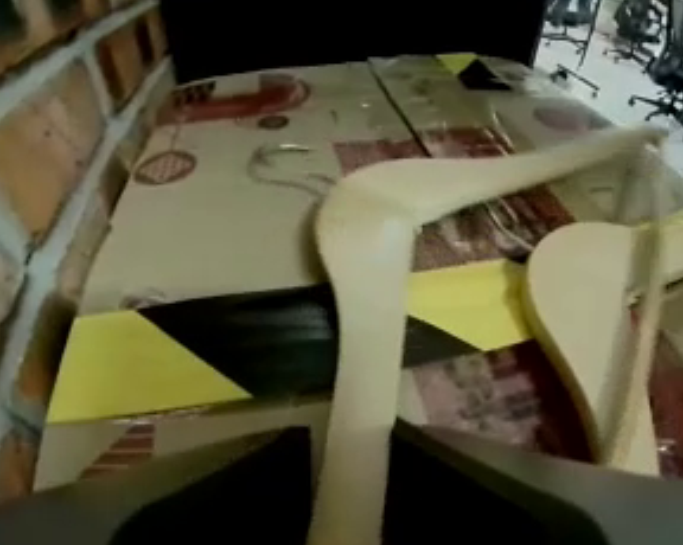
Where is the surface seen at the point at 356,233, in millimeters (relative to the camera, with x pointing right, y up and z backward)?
(7, 17, -152)

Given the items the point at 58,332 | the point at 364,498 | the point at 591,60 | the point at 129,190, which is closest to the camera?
the point at 364,498

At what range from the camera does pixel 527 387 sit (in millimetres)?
121

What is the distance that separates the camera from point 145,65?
24.5 centimetres

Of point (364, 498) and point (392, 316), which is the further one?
point (392, 316)

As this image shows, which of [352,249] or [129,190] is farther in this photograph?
[129,190]

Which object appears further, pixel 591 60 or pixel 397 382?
pixel 591 60

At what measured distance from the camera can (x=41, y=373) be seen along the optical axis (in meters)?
0.112

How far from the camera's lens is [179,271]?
0.514 feet

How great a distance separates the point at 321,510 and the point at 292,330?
0.211 ft

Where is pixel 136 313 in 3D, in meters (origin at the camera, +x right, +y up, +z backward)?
(-0.087, -0.018, -0.139)

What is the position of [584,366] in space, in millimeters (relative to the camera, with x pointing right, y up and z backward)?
(94, -37, -122)

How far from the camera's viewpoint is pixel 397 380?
0.393ft

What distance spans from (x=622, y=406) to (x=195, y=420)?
0.516 feet

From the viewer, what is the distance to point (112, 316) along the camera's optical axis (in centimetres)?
13.8

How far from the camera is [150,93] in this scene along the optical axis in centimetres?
25.4

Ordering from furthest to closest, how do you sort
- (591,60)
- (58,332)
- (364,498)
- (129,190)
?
(591,60), (129,190), (58,332), (364,498)

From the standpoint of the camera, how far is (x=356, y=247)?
0.149 m

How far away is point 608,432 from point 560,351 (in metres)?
0.036

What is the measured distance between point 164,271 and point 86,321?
0.041 metres

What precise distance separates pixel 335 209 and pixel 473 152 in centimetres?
12.8

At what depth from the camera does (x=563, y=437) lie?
0.373ft

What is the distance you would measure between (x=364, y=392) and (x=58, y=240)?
144mm
